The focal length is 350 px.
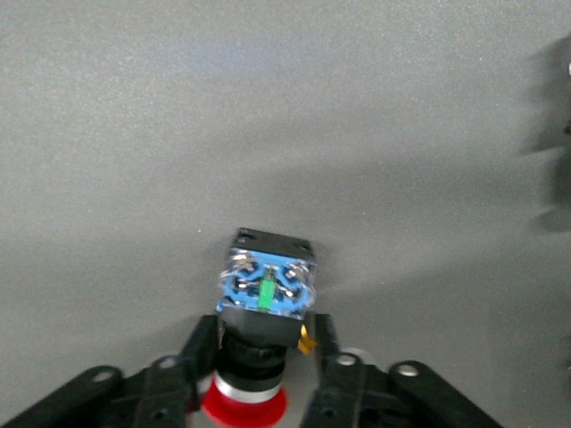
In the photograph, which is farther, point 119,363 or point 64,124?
point 119,363

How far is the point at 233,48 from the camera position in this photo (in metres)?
0.137

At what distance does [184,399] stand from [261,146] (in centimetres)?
9.8

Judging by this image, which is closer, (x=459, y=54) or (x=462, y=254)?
(x=459, y=54)

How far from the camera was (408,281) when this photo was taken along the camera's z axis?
163 millimetres

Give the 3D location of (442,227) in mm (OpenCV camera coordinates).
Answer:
(71, 5, 157)

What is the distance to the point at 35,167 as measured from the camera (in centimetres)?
14.7

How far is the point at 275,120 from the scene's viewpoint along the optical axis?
0.145 meters

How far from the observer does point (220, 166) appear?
14.9cm

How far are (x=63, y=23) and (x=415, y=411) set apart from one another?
18.4cm

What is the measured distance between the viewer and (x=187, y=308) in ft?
0.540

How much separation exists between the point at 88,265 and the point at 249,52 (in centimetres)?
11.8

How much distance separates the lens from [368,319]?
0.551ft

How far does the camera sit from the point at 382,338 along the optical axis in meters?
0.171

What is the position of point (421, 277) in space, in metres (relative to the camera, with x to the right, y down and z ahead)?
(0.063, 0.028, 0.163)

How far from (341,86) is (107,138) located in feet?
0.329

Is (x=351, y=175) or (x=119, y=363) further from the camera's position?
(x=119, y=363)
